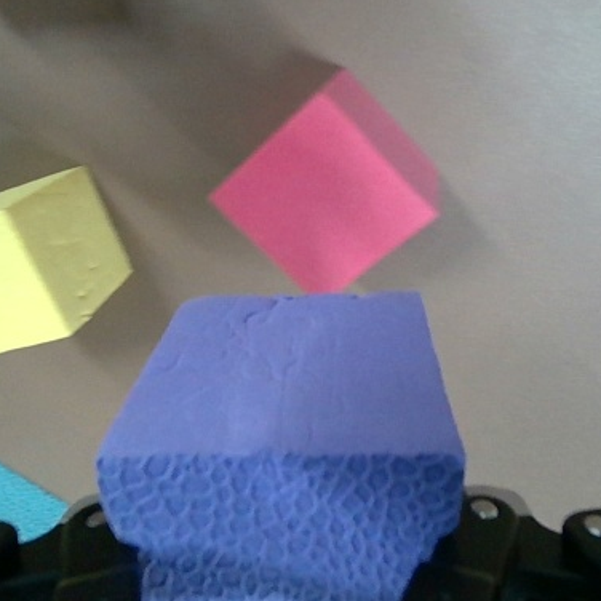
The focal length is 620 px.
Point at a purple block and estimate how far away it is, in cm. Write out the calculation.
Position in the image: (282, 456)
Endpoints: (101, 448), (461, 448)
Apparent size = 461 - 101 = 360 px
True size ≈ 5.9 cm
Distance = focal length × true size / apparent size = 620 × 5.9 / 360 = 10.2 cm
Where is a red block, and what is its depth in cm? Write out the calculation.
Position in the image: (338, 189)
Endpoints: (276, 133), (390, 252)
Apparent size = √((390 - 276)² + (252 - 133)²) = 165 px
True size ≈ 5.8 cm
Distance = focal length × true size / apparent size = 620 × 5.8 / 165 = 21.8 cm
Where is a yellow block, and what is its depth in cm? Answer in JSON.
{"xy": [15, 269], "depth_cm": 24.6}
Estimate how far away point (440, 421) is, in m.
0.108
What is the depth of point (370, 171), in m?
0.214
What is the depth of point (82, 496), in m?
0.371
